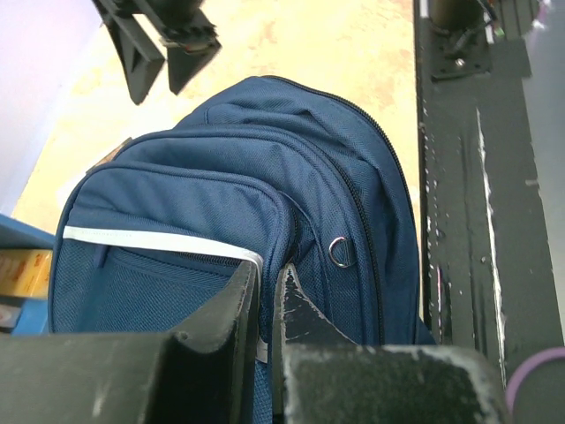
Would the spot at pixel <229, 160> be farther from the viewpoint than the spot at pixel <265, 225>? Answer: yes
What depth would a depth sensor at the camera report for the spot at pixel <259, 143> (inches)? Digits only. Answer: 7.1
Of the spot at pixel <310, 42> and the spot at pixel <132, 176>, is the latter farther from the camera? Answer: no
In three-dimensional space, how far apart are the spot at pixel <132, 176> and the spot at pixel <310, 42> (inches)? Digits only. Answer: 17.9
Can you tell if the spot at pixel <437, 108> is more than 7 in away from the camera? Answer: yes
